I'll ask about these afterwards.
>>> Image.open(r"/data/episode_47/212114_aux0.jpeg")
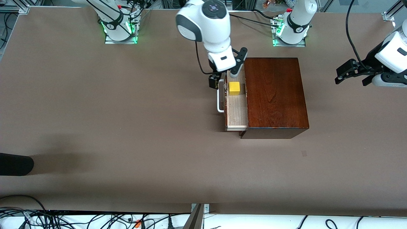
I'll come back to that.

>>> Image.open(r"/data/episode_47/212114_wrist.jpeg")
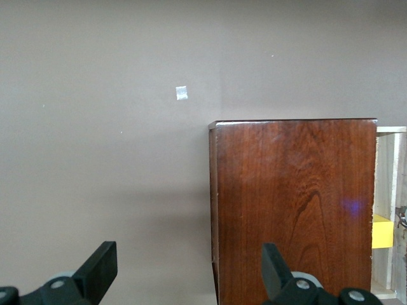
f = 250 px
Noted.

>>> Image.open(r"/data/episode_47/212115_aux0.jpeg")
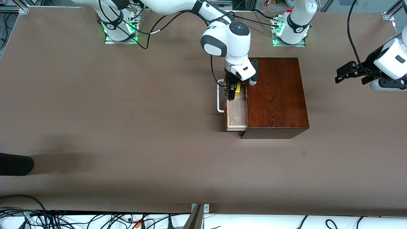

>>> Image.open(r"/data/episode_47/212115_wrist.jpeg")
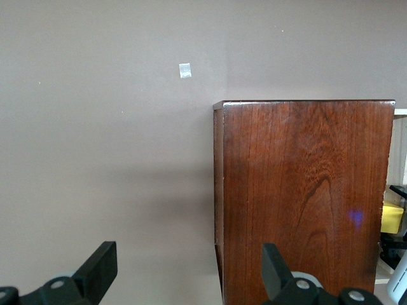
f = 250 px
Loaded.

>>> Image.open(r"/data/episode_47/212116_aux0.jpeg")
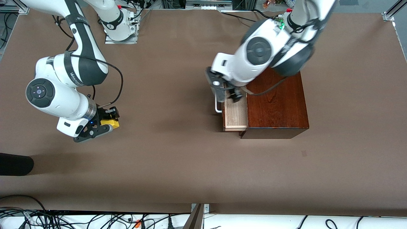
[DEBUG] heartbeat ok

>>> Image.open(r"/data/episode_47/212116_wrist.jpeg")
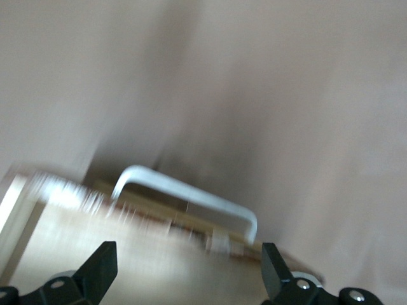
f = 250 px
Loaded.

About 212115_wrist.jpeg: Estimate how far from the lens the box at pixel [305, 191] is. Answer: I'd estimate 37.4 cm.
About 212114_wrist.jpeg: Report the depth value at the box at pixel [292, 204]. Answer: Depth: 38.8 cm.
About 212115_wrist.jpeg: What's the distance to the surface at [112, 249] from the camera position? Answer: Maybe 14.6 cm.
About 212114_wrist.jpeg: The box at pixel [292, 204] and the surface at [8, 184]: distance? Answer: It comes to 61.8 cm.
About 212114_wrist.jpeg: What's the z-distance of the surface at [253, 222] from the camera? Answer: 38.7 cm.
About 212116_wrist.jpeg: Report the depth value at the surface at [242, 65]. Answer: Depth: 44.0 cm.
